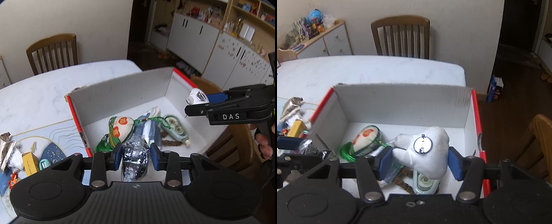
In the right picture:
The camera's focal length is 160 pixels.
(1) Any idea how far the white plush toy at pixel 426,151 is from the spot at 334,10?
Solution: I get 153.8 cm.
(2) Tell me how far into the scene the white plush toy at pixel 426,151 sits, measured from the camera.
Solution: Close to 12.9 cm.
(3) The spot at 529,141 is less than 20 cm from camera, true? Return a boolean.
Solution: False
